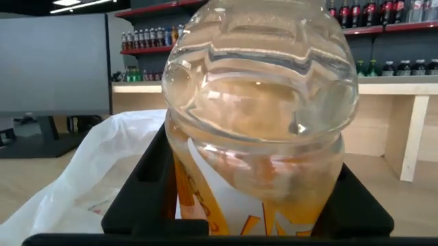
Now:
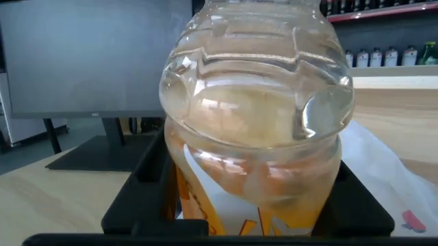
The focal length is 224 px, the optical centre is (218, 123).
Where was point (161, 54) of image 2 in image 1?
[83, 67]
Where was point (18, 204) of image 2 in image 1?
out of view
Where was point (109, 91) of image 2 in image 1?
[42, 95]
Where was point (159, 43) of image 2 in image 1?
[81, 59]
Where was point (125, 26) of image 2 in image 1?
[55, 46]
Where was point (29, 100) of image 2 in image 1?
out of view
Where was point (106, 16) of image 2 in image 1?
[39, 38]
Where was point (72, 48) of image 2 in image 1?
[12, 61]
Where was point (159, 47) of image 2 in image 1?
[81, 62]
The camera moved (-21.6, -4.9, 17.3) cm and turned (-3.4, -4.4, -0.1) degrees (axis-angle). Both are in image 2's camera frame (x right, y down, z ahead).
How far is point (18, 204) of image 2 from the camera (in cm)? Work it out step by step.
Same point in image 1: out of view, so can't triangulate
Depth ≈ 40.1 cm
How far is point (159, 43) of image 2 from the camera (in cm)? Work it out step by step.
Same point in image 1: (81, 59)
Lens distortion: small
With the camera's turn undone = (81, 59) rotated by (3.4, 4.4, 0.1) degrees = (101, 47)
Disparity in x = 101 - 159 = -58 px
Pixels from centre = 101 - 218 = -117 px
Depth = (focal length × move right - pixels from centre × move ahead) / disparity = (224 × (-21.6) - (-117) × 17.3) / (-58) = (-4838.4 - (-2024.1)) / (-58) = -2814.3 / (-58) = 48.5 cm
